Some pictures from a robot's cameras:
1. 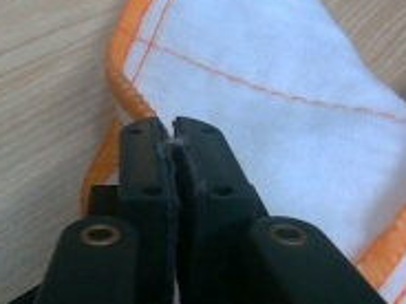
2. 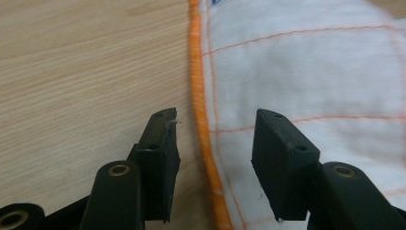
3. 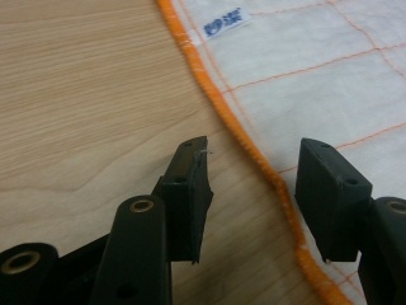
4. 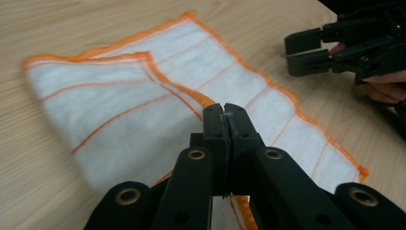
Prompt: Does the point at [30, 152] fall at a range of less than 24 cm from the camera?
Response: Yes

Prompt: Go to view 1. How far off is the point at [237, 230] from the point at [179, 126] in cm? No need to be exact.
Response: 3

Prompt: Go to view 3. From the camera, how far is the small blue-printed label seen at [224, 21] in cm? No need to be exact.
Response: 16

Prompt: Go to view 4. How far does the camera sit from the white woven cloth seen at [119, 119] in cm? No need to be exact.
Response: 16

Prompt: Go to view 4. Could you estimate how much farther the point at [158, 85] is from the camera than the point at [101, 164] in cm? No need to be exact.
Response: 5

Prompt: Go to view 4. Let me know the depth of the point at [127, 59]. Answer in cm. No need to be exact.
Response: 20

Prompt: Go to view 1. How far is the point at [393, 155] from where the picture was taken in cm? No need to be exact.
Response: 12

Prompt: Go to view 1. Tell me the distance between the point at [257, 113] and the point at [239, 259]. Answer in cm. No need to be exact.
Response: 5

